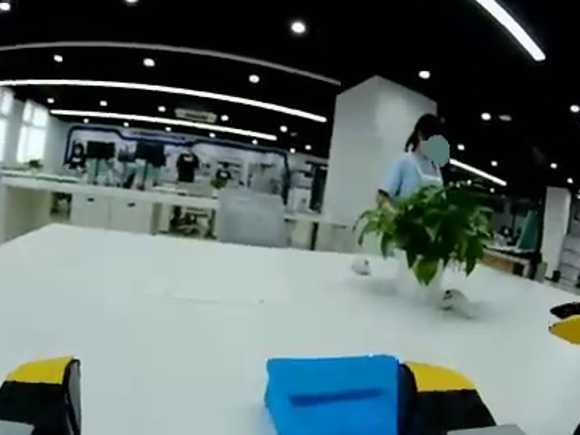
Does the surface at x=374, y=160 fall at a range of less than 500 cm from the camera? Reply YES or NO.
YES

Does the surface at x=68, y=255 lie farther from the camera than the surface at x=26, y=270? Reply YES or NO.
YES

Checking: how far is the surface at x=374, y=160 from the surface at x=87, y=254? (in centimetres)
304.4 cm

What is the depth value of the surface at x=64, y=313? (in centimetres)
36.2 cm

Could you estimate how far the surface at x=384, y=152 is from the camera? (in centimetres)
328.6 cm

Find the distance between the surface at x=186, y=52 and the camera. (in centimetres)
339.7 cm

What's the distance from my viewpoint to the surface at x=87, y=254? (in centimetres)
66.9 cm

